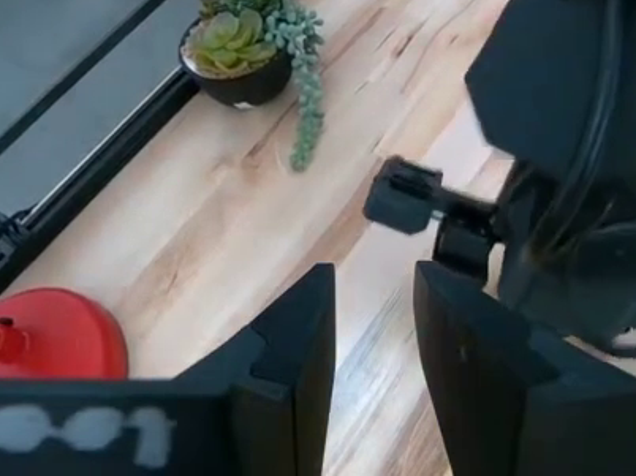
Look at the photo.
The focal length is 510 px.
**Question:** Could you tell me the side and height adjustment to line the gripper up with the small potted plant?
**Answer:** 3 inches to the left, then 1 inch up

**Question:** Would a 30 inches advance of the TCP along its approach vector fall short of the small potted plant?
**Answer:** Nope

